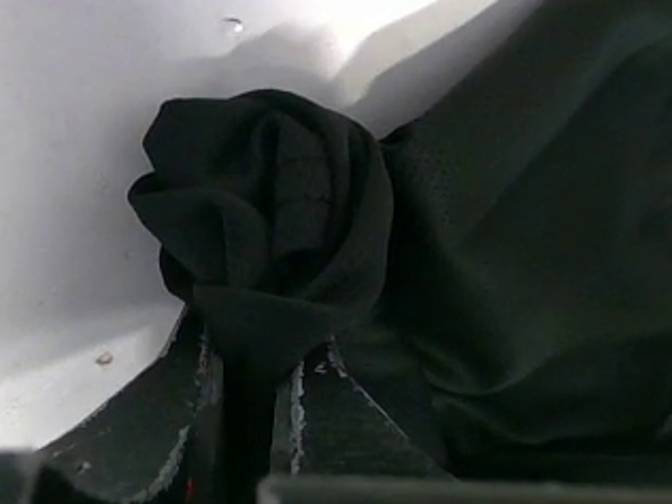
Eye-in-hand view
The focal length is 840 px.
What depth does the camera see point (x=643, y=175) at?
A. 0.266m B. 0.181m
B
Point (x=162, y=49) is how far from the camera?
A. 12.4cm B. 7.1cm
A
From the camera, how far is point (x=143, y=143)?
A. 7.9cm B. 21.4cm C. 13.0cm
C
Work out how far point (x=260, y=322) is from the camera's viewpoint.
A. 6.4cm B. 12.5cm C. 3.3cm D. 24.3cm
B
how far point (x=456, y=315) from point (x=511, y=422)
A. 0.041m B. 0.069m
A
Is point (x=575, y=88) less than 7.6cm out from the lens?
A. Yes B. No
B
